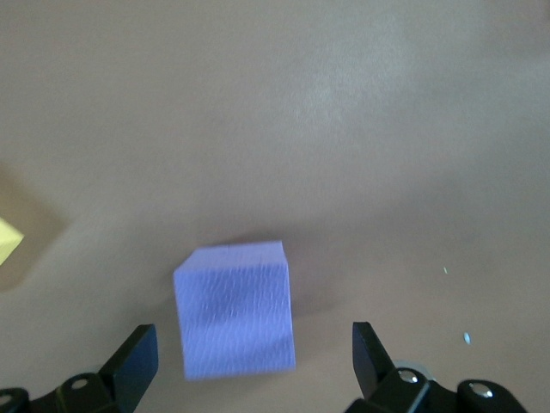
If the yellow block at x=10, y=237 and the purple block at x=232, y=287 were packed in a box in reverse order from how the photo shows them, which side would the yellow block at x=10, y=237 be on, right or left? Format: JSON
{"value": "right"}
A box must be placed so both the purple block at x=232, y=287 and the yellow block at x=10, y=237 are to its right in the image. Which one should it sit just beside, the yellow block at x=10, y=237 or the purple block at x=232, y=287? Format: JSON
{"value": "the yellow block"}
